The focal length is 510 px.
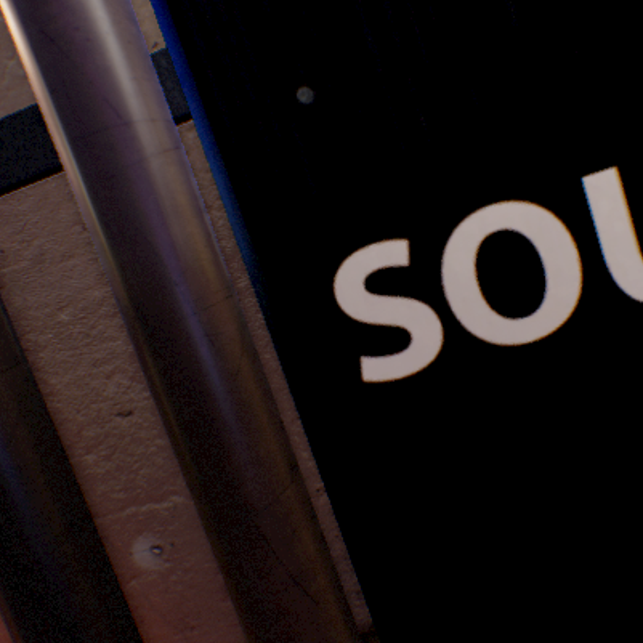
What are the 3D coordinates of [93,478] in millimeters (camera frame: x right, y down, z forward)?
(-594, 408, 1457)

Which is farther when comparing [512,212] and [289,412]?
[289,412]

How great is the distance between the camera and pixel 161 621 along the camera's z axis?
1.51 meters

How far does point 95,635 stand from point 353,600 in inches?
23.3

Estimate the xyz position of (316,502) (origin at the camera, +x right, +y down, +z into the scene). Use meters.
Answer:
(0.00, 0.45, 1.33)

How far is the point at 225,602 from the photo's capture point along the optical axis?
4.77ft

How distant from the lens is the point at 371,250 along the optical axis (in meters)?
0.97

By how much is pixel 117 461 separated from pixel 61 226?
62 cm

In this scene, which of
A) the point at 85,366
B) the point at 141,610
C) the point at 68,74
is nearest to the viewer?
the point at 68,74

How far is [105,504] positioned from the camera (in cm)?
147

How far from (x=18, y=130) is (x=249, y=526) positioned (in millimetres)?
1078

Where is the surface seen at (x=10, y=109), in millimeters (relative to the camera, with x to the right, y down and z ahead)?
(-744, -519, 1274)

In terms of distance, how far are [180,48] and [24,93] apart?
506mm

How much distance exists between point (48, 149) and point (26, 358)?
0.51m

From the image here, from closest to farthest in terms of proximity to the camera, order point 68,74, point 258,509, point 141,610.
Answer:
1. point 68,74
2. point 258,509
3. point 141,610

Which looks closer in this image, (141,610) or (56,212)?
(56,212)

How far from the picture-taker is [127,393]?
1.38m

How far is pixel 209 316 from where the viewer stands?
36.1 inches

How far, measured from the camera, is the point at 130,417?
139cm

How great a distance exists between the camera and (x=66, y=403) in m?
1.42

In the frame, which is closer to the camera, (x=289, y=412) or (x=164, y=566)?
(x=289, y=412)

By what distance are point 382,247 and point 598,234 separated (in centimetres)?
39
